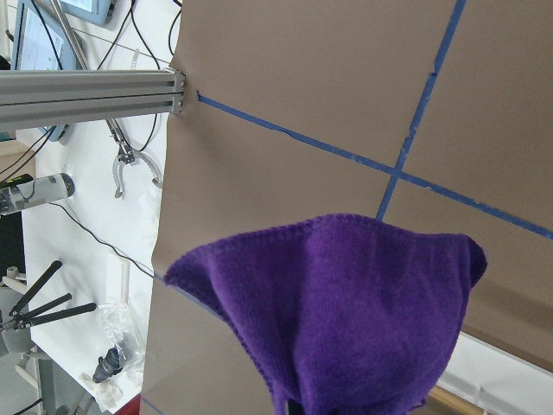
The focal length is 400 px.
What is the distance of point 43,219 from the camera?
123.7cm

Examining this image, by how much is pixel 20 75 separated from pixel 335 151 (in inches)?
15.47

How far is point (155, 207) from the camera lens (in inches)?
36.08

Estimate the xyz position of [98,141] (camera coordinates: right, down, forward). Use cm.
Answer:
(-44.0, -16.0, 98.5)

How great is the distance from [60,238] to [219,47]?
2.947 feet

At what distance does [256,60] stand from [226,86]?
67 mm

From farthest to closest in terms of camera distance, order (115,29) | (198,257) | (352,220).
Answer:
(115,29)
(352,220)
(198,257)

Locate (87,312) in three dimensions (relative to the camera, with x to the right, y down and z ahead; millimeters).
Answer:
(-596, 334, 1253)

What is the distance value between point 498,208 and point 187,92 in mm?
494

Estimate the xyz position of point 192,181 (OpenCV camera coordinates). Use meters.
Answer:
(-0.154, -0.045, 0.719)

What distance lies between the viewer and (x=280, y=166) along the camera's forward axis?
0.615 metres

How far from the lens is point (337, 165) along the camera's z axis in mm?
565

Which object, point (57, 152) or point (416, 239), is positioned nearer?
point (416, 239)

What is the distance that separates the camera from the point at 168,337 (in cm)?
89.5

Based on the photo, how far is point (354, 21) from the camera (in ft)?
1.633

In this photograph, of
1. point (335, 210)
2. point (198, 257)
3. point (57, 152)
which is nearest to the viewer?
point (198, 257)

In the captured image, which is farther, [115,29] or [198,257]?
[115,29]

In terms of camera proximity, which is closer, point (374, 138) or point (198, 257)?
point (198, 257)

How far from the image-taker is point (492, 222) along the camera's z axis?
0.481m

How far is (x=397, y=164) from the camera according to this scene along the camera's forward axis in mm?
520

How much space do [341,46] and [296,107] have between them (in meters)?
0.103

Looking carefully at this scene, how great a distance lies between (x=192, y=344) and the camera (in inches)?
33.69

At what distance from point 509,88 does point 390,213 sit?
20.3 cm
